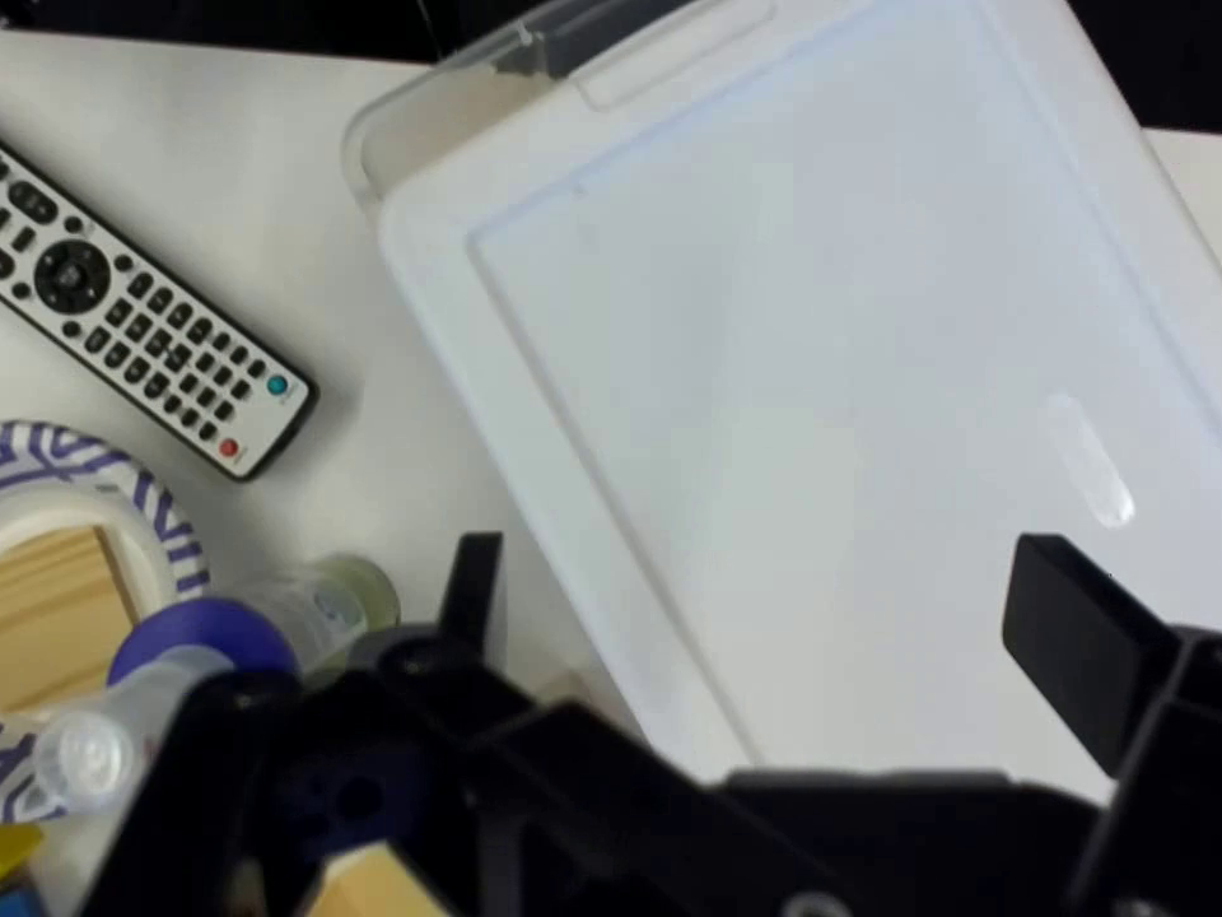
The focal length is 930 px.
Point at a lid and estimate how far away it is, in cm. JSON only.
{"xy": [843, 339], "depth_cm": 25.7}
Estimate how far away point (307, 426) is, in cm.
37.2
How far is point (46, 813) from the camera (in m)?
0.337
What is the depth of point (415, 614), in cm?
37.1
